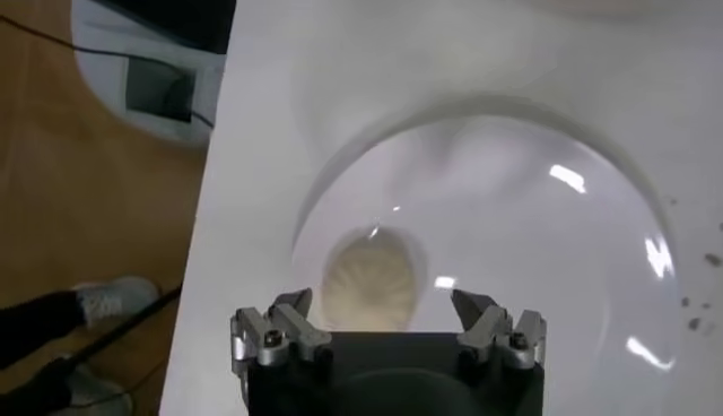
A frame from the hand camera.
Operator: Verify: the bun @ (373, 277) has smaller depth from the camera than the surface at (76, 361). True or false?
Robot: True.
